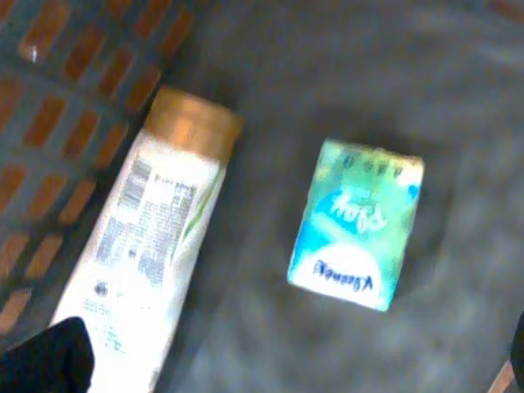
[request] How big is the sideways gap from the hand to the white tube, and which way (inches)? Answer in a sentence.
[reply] The lateral move that lines the hand up with the white tube is 3.2 inches left.
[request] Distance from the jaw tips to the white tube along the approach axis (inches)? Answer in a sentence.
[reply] The gripper's remaining advance to be level with the white tube is 4.7 inches.
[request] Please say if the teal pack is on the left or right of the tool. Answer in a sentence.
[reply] The lateral correction needed for the teal pack is to the right.
